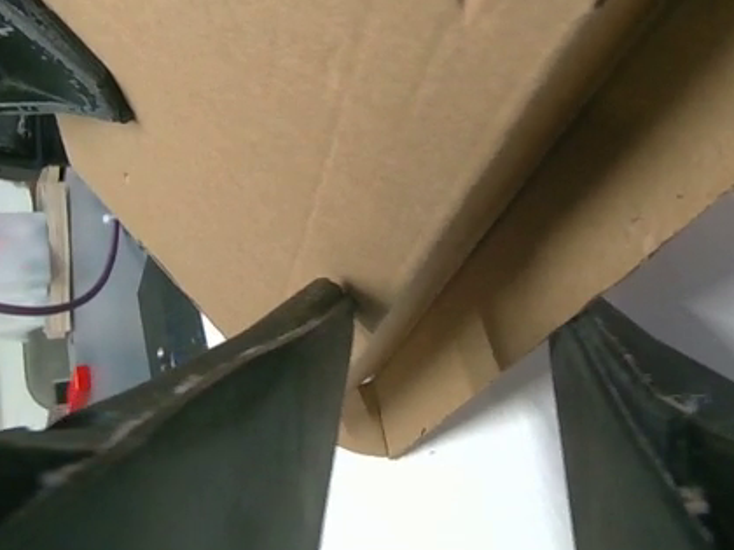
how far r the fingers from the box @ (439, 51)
Around 69 millimeters

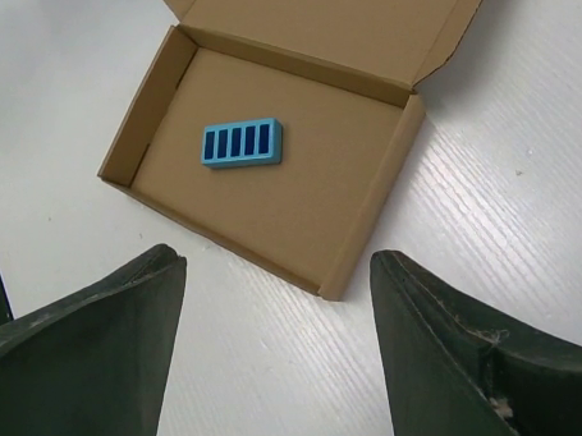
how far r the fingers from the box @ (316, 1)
Around 248 millimeters

